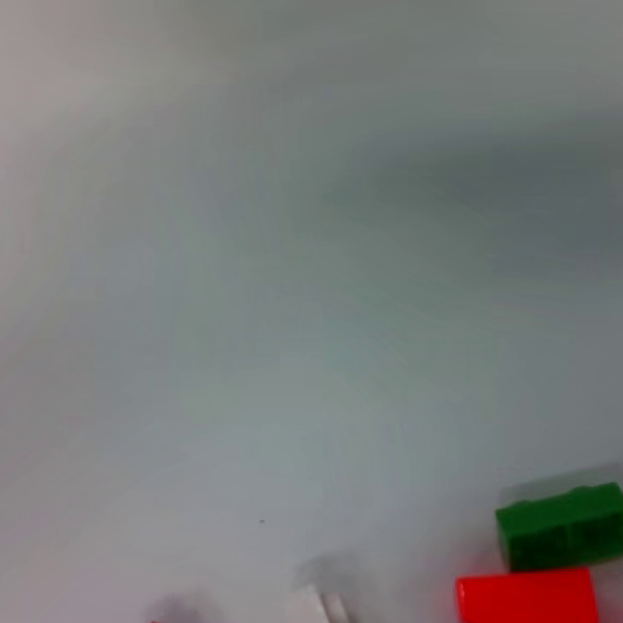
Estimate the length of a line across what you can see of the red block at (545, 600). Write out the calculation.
Actual span ≈ 3.1 cm
Endpoints: (459, 608), (594, 597)
Span in pixels = sqrt((594 - 459)^2 + (608 - 597)^2) = 135 px
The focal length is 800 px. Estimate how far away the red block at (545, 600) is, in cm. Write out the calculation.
Depth = focal length * actual span / span in pixels = 800 * 3.1 / 135 = 18.4 cm
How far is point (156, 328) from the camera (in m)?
0.24
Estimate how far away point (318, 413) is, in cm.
22.8
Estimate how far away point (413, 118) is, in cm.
27.0
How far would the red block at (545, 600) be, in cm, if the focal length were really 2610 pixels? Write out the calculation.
Depth = focal length * actual span / span in pixels = 2610 * 3.1 / 135 = 59.9 cm
